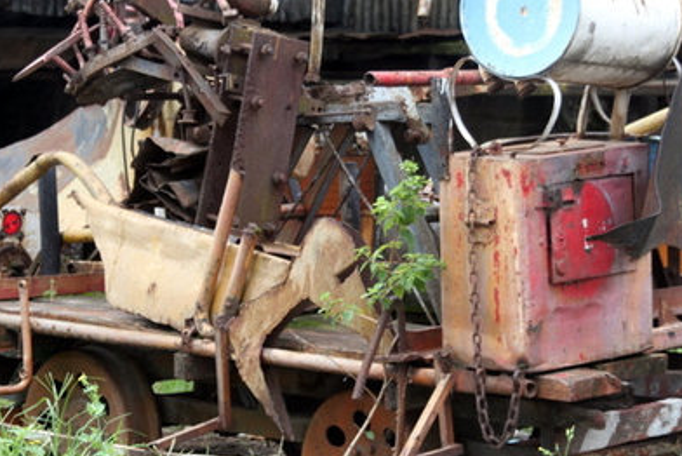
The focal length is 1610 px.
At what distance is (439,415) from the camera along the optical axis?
5864 millimetres

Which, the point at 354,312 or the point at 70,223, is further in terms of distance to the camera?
the point at 70,223

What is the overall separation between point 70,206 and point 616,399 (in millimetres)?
3551

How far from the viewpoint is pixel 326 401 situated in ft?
21.4

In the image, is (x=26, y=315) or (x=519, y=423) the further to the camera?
(x=26, y=315)

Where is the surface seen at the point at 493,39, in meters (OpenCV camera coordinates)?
(0.55, -0.68, 5.81)

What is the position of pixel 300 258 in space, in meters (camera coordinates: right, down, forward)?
(-0.16, 0.12, 6.22)

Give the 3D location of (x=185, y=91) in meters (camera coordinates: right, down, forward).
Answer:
(-0.68, -0.60, 7.04)

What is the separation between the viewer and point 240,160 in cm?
649

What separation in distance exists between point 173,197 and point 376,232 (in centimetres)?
129

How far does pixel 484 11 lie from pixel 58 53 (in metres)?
2.15

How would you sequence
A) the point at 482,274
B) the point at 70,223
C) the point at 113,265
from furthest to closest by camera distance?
1. the point at 70,223
2. the point at 113,265
3. the point at 482,274

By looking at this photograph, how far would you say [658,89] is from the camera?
34.5 ft

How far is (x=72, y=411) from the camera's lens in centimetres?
755

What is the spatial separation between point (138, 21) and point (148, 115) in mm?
800

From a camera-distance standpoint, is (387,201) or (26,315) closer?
(387,201)

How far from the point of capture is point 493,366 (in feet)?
18.7

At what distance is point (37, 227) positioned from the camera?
29.0 ft

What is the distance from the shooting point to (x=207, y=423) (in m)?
6.51

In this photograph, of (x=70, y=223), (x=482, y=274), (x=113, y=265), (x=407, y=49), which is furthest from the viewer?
(x=407, y=49)

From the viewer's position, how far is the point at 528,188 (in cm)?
562

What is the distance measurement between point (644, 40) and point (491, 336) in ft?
4.03

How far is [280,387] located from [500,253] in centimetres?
136
